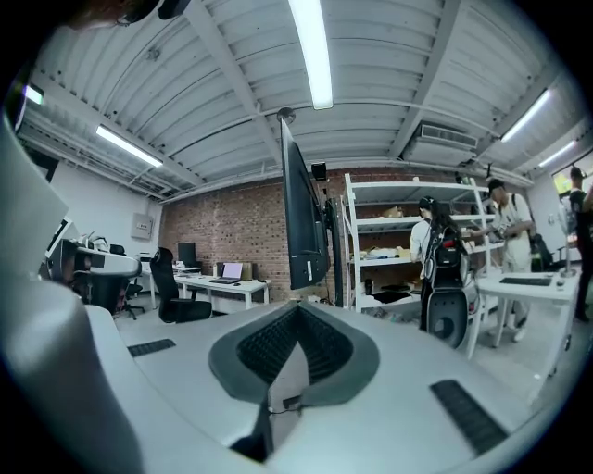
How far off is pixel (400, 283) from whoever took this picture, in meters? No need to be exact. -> 1.67 m
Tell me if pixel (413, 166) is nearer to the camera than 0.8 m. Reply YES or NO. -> NO
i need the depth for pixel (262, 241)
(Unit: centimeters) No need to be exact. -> 226 cm
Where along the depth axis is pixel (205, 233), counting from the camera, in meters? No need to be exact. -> 2.56 m
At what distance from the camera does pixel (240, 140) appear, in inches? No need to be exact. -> 74 in
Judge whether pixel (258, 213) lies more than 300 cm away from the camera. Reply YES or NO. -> NO
